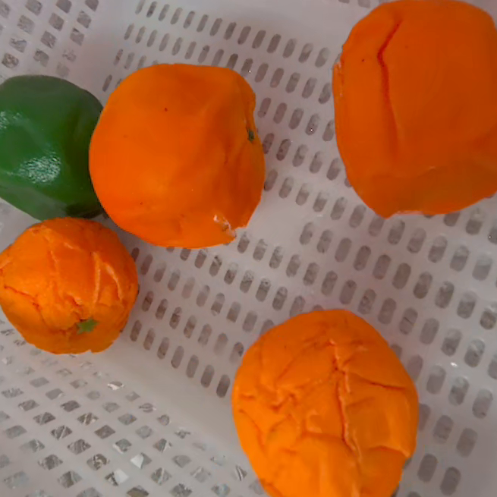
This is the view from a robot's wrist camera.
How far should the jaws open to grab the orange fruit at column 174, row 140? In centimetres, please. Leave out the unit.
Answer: 7.4
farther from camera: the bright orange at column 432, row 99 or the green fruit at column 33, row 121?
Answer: green fruit
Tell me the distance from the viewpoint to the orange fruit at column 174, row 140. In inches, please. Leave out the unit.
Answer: 8.0
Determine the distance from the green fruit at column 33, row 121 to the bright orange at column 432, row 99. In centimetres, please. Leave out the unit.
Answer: 17.1
